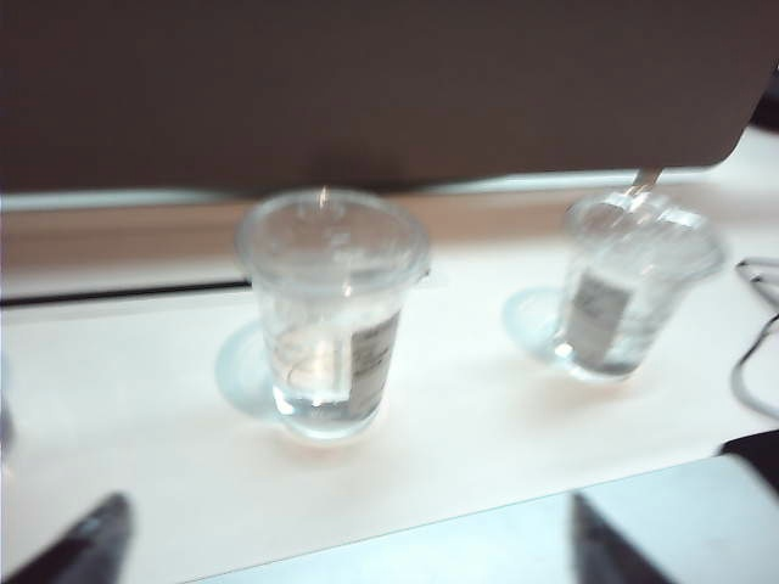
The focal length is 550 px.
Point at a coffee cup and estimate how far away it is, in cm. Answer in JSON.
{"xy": [330, 318], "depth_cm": 25.2}
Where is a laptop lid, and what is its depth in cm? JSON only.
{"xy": [510, 549], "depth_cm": 25.7}
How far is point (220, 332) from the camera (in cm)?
39.2
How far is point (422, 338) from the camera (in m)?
0.406
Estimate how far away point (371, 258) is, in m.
0.273
